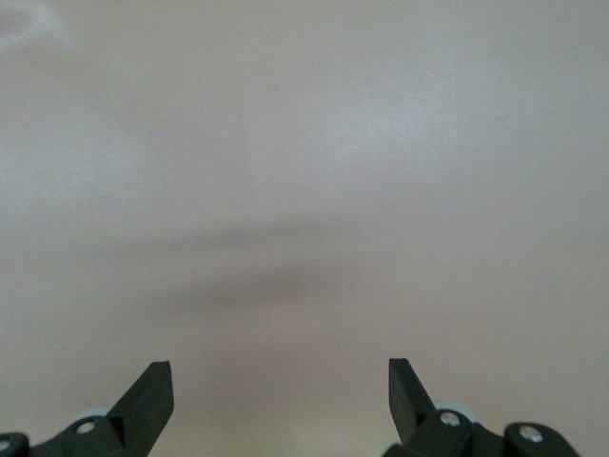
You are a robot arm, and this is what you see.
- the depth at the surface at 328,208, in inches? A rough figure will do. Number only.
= 24
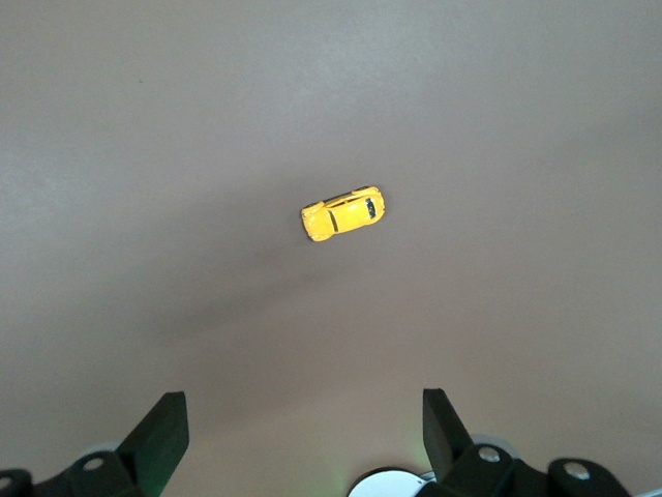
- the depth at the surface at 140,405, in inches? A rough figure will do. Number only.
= 23
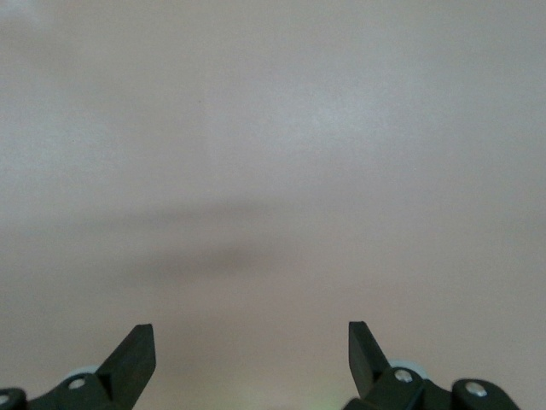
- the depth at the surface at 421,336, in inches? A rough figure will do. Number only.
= 26
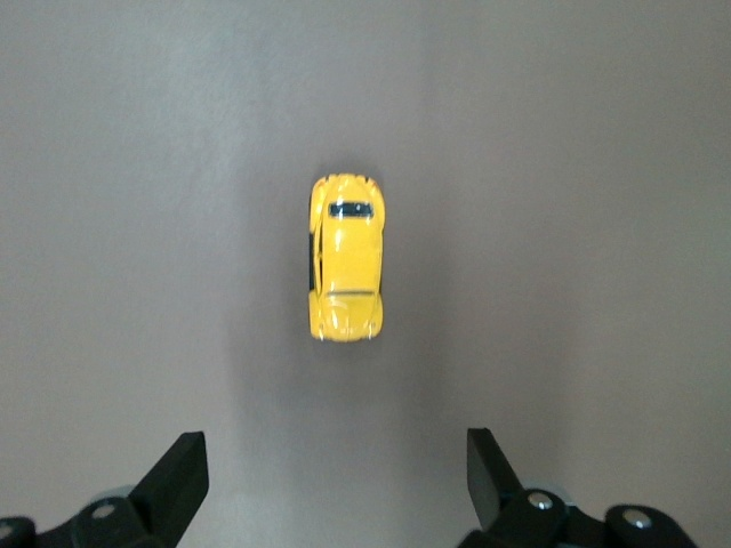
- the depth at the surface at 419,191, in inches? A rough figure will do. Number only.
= 12
